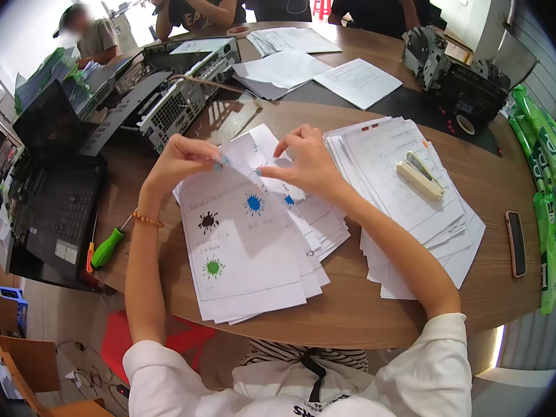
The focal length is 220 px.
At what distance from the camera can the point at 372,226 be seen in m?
0.24

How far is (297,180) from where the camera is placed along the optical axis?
265mm

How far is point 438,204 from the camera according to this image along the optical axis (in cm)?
27.9

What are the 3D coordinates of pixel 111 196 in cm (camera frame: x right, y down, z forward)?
(-34.3, -2.6, 34.8)

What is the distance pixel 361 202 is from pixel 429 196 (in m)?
0.15

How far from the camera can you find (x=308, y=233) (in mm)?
284

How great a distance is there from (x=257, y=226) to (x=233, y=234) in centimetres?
3.5

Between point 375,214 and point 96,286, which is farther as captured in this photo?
point 96,286

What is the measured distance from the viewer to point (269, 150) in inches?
13.27

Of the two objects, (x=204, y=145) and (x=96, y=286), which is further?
(x=96, y=286)

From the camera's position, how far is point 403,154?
32.0 centimetres

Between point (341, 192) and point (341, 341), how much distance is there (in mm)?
197

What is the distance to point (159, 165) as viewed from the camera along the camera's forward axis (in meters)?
0.25

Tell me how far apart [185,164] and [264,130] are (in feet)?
0.50

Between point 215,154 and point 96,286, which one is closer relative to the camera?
point 215,154

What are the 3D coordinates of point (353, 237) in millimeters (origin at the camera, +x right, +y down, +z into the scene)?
(108, 41, 289)

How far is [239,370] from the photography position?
0.37 meters

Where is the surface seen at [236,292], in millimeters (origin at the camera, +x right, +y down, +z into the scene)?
(-53, 109, 259)

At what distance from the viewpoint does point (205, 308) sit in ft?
0.86

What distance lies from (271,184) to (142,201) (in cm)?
18.7

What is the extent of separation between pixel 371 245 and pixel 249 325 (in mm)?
204
